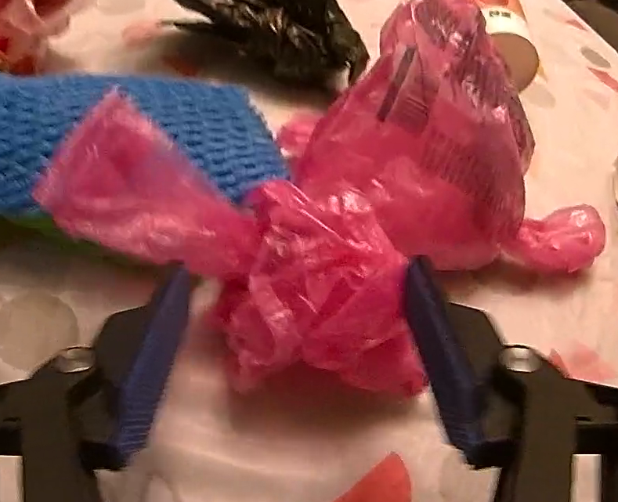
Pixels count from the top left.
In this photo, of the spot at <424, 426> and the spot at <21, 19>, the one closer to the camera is the spot at <424, 426>.
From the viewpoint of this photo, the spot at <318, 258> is 11.8 centimeters away.
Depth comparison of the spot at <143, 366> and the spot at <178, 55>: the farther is the spot at <178, 55>.
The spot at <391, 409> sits 14.3 centimeters from the camera.
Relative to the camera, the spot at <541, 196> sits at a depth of 21.5 centimeters.
